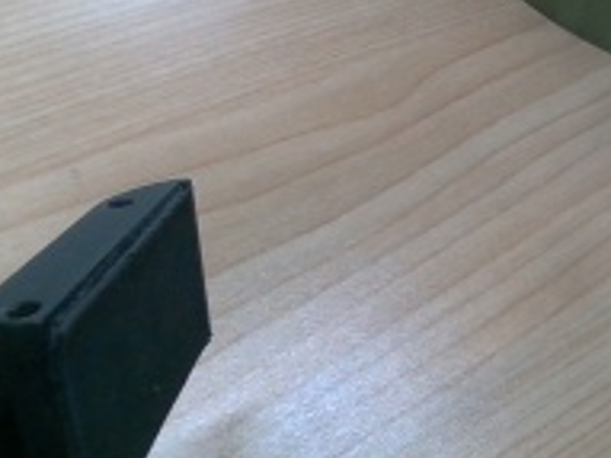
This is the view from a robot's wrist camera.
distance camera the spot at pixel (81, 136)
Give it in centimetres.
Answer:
16.8 cm
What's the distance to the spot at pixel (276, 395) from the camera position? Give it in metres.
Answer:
0.132 m
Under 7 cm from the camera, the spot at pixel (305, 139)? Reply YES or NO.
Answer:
NO
